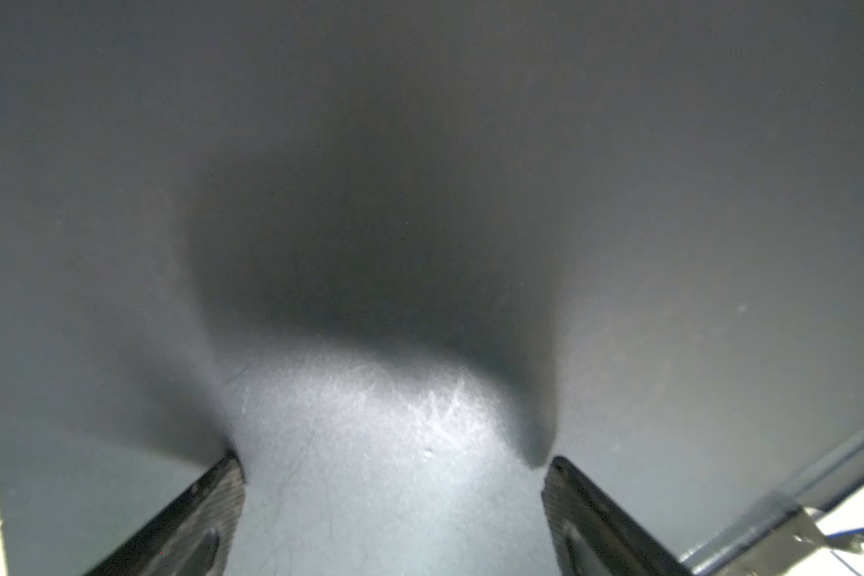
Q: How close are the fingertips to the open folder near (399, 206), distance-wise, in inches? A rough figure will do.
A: 3
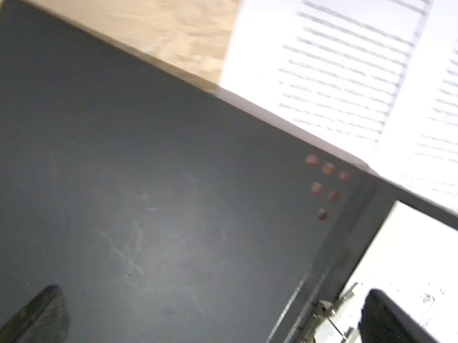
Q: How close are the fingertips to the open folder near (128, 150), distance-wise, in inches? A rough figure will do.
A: 4
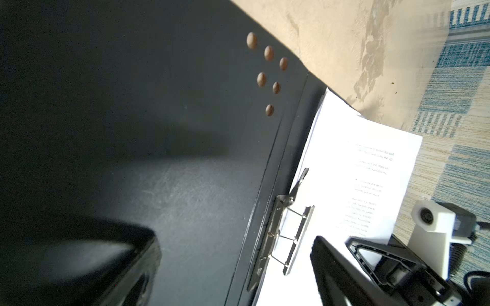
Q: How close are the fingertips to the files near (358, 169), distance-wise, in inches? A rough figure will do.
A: 8
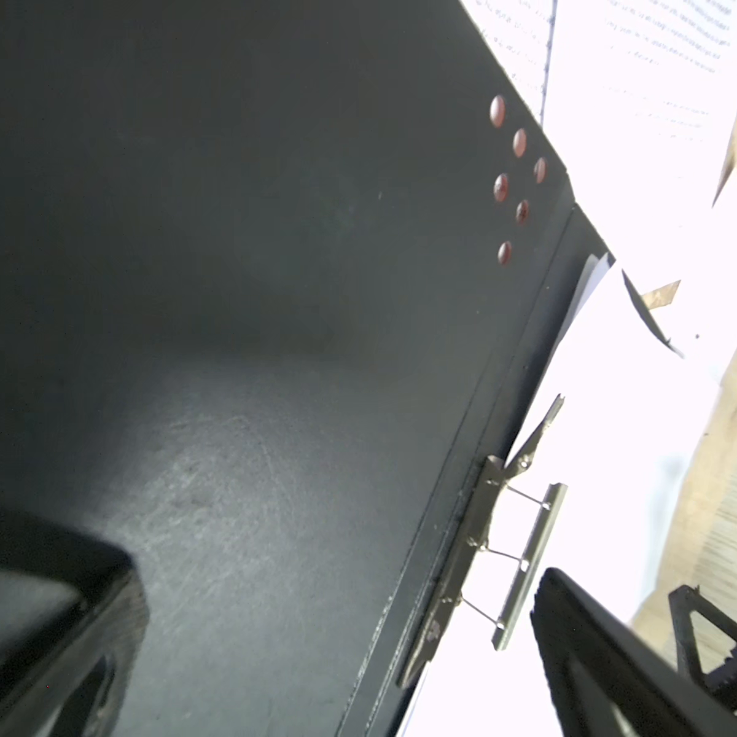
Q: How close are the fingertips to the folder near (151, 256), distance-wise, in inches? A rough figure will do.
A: 3
